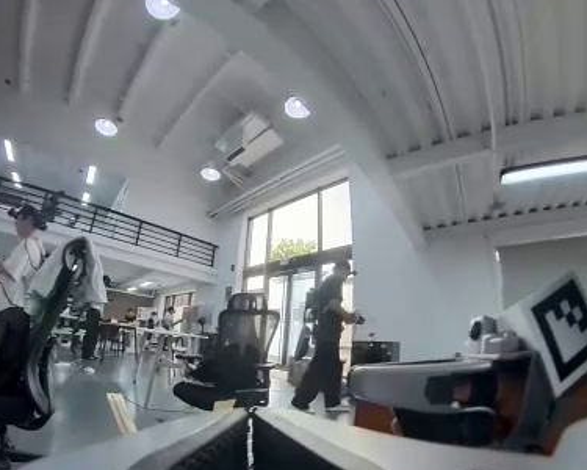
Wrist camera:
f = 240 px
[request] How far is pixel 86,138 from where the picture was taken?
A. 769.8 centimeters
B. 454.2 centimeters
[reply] B.
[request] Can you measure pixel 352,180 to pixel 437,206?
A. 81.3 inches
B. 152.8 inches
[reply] A.
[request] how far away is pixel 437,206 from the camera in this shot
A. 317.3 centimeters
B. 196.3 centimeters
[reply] A.
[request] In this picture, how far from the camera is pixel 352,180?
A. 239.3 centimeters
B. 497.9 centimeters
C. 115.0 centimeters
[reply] B.
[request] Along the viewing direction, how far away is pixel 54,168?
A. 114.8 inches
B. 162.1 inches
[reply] B.
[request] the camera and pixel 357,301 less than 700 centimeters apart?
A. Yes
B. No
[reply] A.
